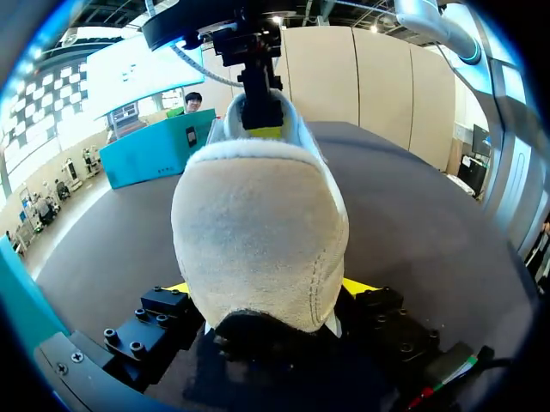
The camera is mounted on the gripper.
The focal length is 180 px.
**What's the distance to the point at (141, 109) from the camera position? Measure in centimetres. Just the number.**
220.5

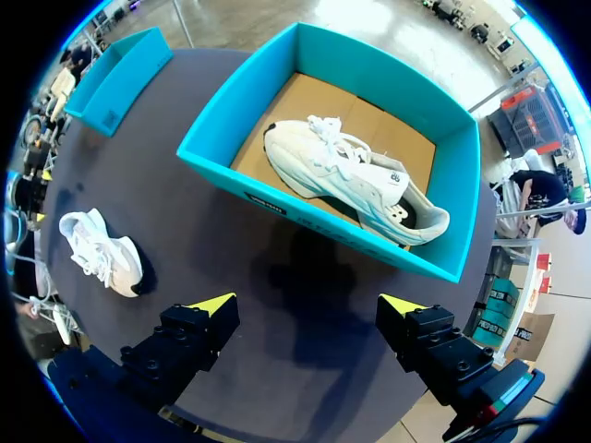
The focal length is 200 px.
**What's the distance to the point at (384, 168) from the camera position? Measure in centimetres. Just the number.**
22.0

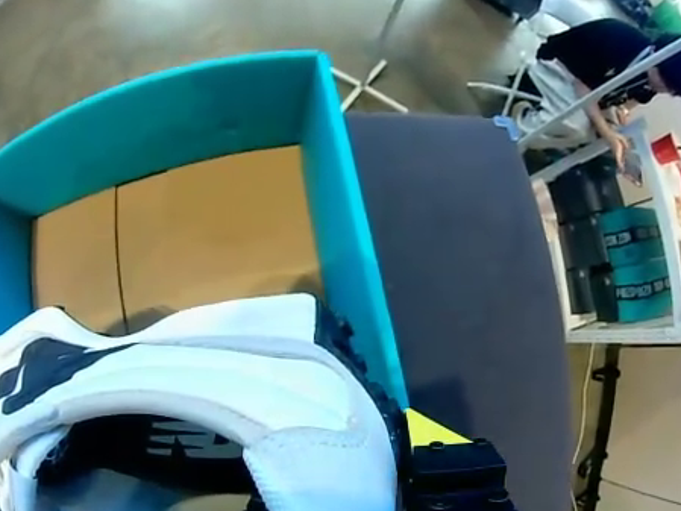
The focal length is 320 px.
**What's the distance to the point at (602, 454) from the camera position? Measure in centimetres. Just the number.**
108.6

